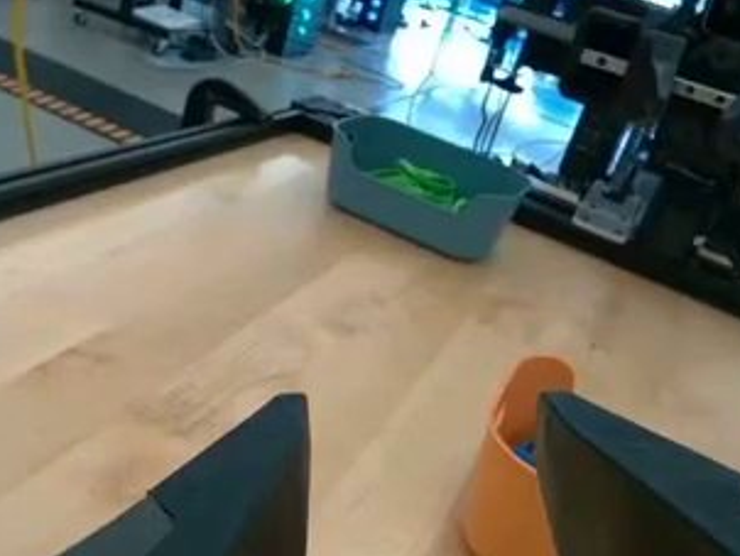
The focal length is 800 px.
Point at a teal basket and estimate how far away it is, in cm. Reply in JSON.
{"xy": [376, 143], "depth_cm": 68.5}
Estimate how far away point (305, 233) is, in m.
0.568
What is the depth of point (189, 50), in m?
4.232
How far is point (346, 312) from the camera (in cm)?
48.2
